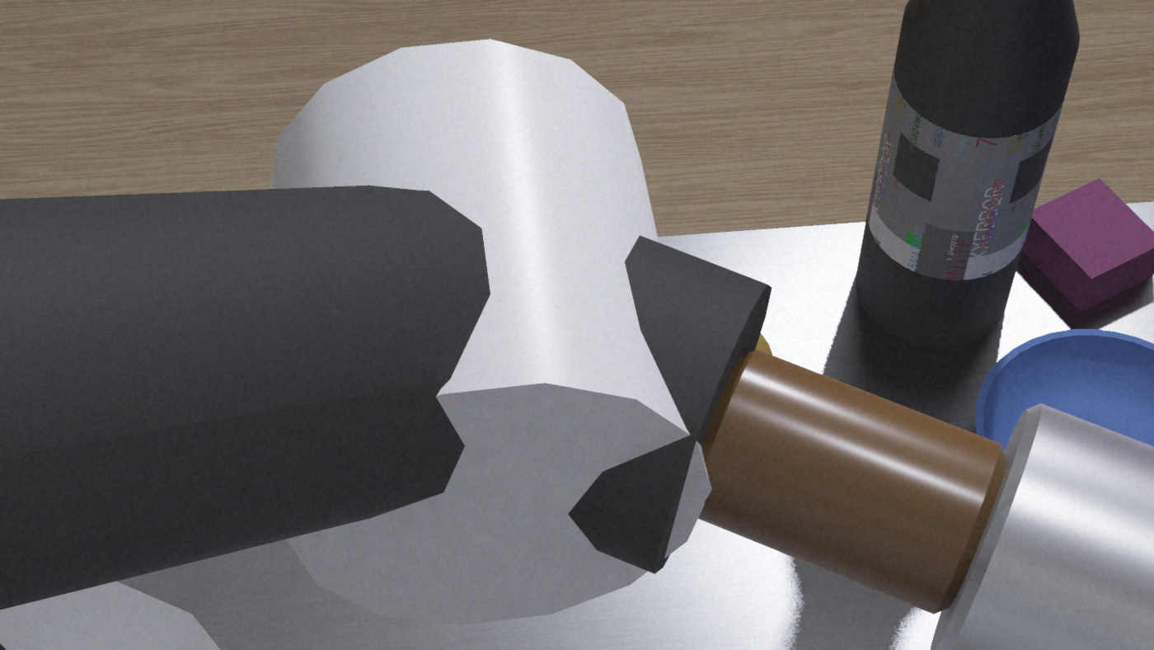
The distance between the lens and the block at <1090, 244> is 2.5 feet.
The camera is separated from the spot at <1128, 118> by 6.0 feet.
Out of the spot at <675, 291> and the spot at <793, 16>, the one further from the camera is the spot at <793, 16>.
Out of the spot at <326, 202> and the spot at <1149, 190>, the one further from the camera is the spot at <1149, 190>.
The spot at <375, 327> is at a depth of 1.5 feet.
From the lens, the spot at <1078, 143> is about 6.0 feet away.
Between the block at <1090, 244> and the spot at <1128, 118>, the distance is 3.7 feet.
